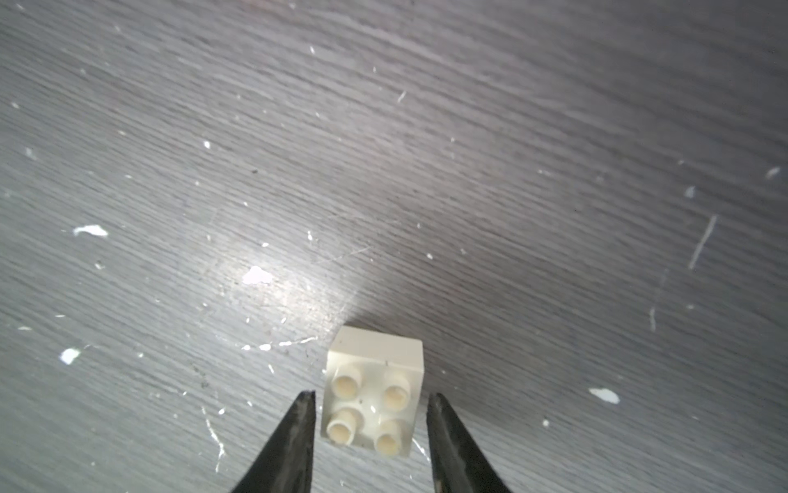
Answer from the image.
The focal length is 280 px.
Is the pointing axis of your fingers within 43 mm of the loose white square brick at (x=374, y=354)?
yep
